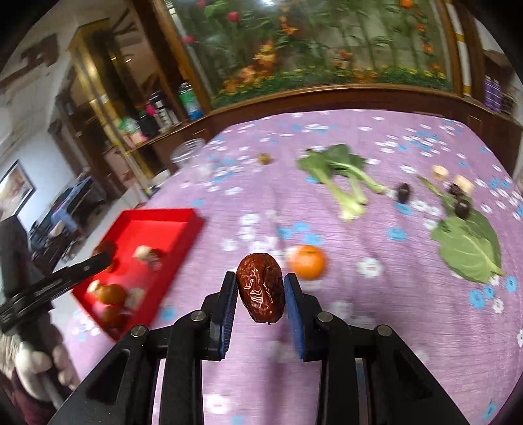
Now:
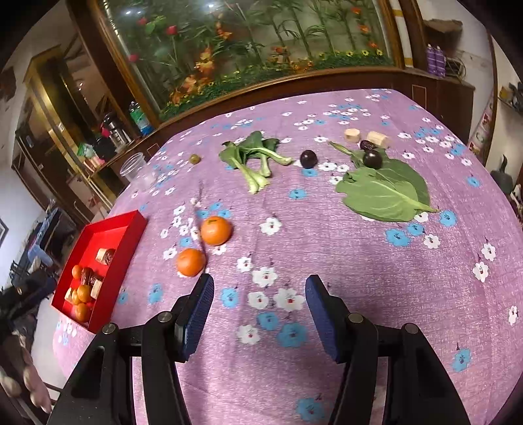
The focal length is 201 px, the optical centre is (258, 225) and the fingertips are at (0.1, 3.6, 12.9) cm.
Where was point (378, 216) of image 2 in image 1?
[465, 274]
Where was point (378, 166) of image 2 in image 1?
[465, 216]
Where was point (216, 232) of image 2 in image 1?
[313, 266]
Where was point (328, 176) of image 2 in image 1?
[421, 218]
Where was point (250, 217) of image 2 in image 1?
[344, 252]
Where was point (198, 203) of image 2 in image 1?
[278, 218]
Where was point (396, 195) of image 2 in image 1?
[481, 255]
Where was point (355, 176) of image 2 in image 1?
[450, 225]
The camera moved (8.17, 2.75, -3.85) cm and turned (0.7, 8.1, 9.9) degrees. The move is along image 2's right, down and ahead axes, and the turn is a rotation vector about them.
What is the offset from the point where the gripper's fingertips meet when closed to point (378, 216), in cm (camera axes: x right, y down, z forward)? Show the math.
Match in image 1: (465, 274)
Lens distortion: too large to triangulate
Depth by eye: about 19.3 cm
Right of the camera: about 13.1 cm
Down from the camera: about -1.0 cm
Offset = (right, down, depth) - fingertips = (13.1, -1.0, 19.3) - (0.1, 3.6, 12.9) = (13.0, -4.6, 6.4) cm
Between the fingers? no
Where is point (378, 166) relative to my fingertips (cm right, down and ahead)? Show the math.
Match in image 1: (465, 216)
Lens distortion: too large to triangulate
Depth by eye: about 23.1 cm
Right of the camera: about 16.4 cm
Down from the camera: about -8.1 cm
Offset = (right, down, depth) - fingertips = (16.4, -8.1, 23.1) - (0.1, 3.6, 12.9) = (16.3, -11.7, 10.2) cm
Between the fingers? no
